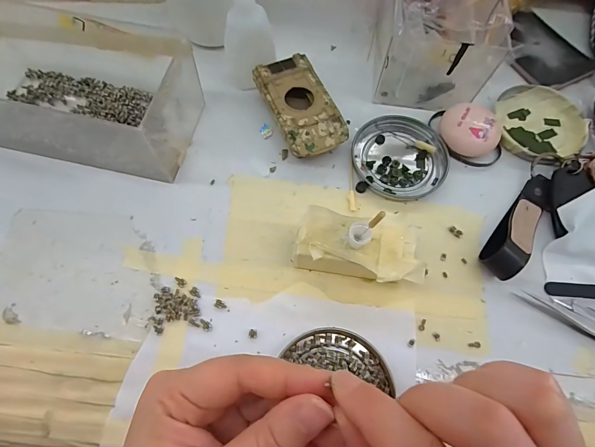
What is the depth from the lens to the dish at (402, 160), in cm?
29.2
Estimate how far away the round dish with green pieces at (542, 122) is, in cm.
30.7
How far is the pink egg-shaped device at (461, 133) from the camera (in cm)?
29.3
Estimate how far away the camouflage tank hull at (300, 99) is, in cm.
29.7
